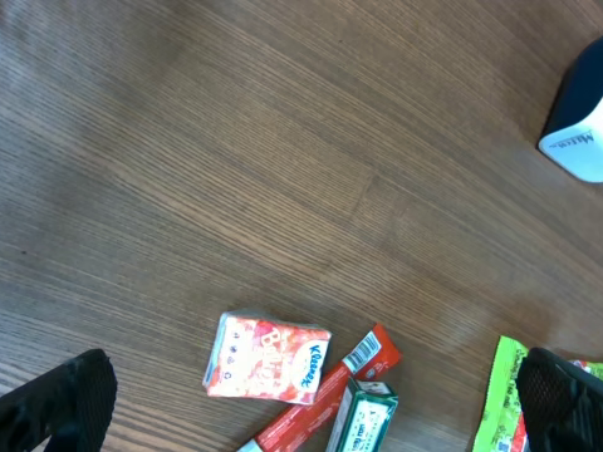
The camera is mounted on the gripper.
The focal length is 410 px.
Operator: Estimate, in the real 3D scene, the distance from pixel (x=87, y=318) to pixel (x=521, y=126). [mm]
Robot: 386
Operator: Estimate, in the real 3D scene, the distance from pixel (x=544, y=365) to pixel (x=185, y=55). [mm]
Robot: 273
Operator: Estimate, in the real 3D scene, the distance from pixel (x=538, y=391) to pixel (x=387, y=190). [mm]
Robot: 248
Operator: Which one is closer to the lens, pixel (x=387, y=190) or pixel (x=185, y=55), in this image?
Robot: pixel (x=185, y=55)
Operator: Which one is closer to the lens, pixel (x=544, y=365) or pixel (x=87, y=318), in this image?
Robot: pixel (x=544, y=365)
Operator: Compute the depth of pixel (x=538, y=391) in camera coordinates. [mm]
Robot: 85
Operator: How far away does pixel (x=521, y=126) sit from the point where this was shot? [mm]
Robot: 368
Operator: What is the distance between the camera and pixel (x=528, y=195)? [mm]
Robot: 371
